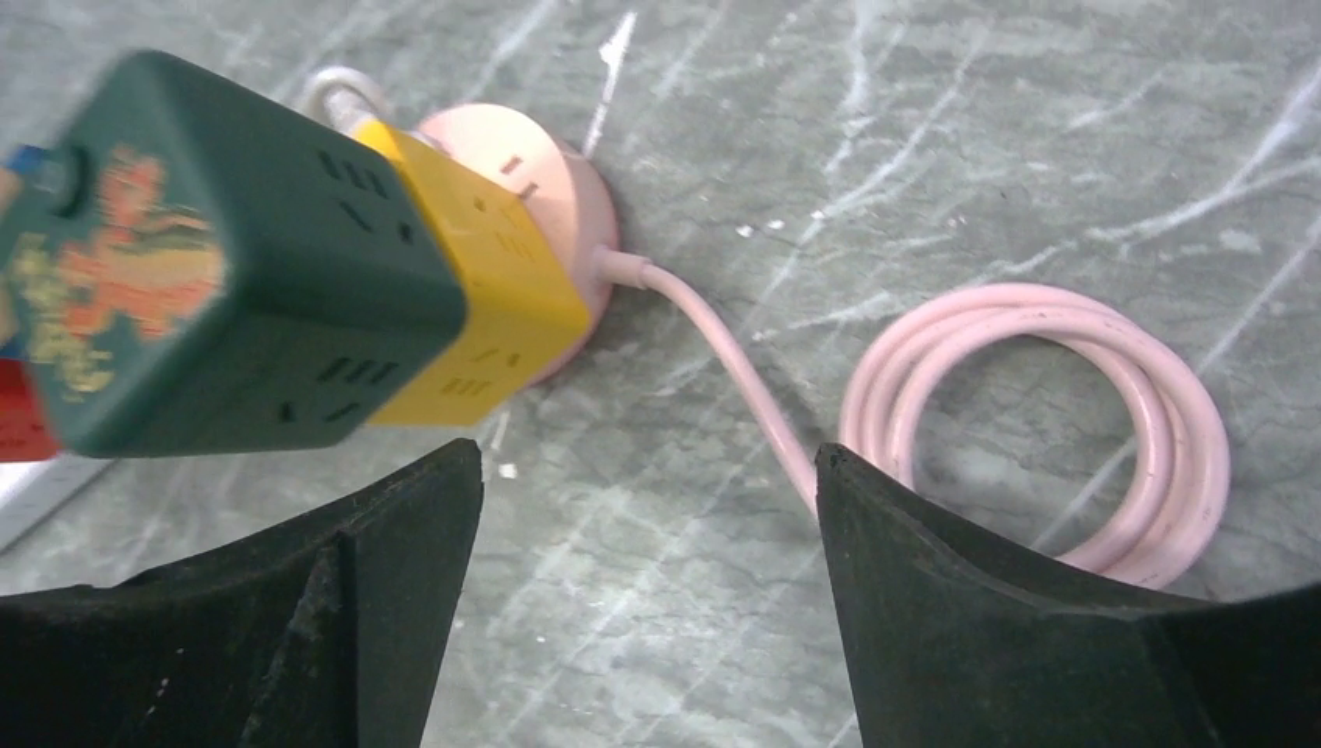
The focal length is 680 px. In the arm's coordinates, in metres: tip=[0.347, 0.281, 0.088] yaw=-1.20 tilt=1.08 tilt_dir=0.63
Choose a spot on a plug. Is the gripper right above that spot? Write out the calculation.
Plug: at (236, 292)
Going straight down, the gripper lands at: (755, 461)
Gap right in the picture ≈ -0.036 m
Gap up in the picture ≈ 0.024 m
Picture right, in the arm's axes = (cos(yaw), sin(yaw)) = (cos(-1.20), sin(-1.20)) = (0.362, -0.932)
Picture up, in the arm's axes = (-sin(yaw), cos(yaw)) = (0.932, 0.362)
Move = gap right * picture right + gap up * picture up = -0.036 * (0.362, -0.932) + 0.024 * (0.932, 0.362) = (0.009, 0.042) m
Goal = tip + move = (0.347, 0.281) + (0.009, 0.042) = (0.356, 0.323) m
Length of the move = sqrt(0.009^2 + 0.042^2) = 0.043 m
Lined up (within 0.02 m)? 0.043 >= 0.02, so no
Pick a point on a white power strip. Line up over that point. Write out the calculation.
White power strip: at (39, 483)
Going straight down, the gripper lands at: (755, 461)
Gap right in the picture ≈ -0.398 m
Gap up in the picture ≈ -0.011 m
Picture right, in the arm's axes = (cos(yaw), sin(yaw)) = (cos(-1.20), sin(-1.20)) = (0.362, -0.932)
Picture up, in the arm's axes = (-sin(yaw), cos(yaw)) = (0.932, 0.362)
Move = gap right * picture right + gap up * picture up = -0.398 * (0.362, -0.932) + (-0.011) * (0.932, 0.362) = (-0.154, 0.367) m
Goal = tip + move = (0.347, 0.281) + (-0.154, 0.367) = (0.193, 0.648) m
Length of the move = sqrt((-0.154)^2 + 0.367^2) = 0.398 m
Lined up before moving (within 0.02 m)? 0.398 >= 0.02, so no
